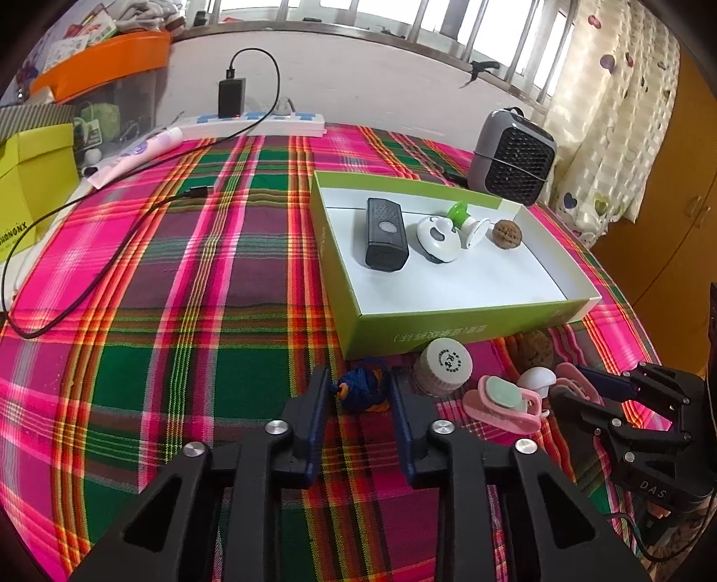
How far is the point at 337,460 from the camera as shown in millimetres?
105

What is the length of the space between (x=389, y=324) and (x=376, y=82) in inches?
22.89

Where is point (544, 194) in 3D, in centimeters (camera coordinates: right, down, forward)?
(55.6, -32.9, 64.3)

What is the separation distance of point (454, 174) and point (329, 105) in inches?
12.91

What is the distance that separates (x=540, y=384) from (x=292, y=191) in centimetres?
24.6

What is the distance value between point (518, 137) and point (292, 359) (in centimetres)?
35.0

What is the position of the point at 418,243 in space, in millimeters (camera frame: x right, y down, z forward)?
(48, -49, 217)

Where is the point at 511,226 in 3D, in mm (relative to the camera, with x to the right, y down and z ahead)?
(150, -76, 235)

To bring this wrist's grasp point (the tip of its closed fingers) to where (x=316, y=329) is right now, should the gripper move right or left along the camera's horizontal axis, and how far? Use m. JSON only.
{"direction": "left", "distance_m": 0.022}

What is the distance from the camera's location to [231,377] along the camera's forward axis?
118 mm

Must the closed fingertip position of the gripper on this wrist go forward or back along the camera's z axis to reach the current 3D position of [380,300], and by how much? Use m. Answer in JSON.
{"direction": "forward", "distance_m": 0.037}

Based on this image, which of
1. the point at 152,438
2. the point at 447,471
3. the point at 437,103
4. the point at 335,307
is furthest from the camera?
the point at 437,103

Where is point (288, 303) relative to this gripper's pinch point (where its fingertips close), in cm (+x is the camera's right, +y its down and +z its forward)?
(-3.9, -3.5, 2.2)

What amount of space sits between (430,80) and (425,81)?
0.011 metres

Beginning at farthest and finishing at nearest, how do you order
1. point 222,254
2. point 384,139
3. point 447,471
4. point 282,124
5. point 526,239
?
point 384,139 > point 282,124 > point 526,239 > point 222,254 > point 447,471

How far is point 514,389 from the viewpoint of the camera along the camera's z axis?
0.120 metres

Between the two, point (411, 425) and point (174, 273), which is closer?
point (411, 425)

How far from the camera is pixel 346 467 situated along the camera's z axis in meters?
0.104

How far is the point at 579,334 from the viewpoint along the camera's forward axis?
197 mm

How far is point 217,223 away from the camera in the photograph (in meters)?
0.189

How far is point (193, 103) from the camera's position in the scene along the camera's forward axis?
0.381 meters

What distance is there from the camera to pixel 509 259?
241 mm

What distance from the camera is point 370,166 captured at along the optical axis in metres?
0.309

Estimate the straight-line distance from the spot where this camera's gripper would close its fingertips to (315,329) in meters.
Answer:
0.035

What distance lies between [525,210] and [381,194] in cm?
17.8

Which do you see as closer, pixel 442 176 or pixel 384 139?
pixel 442 176

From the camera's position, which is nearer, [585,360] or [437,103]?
[585,360]
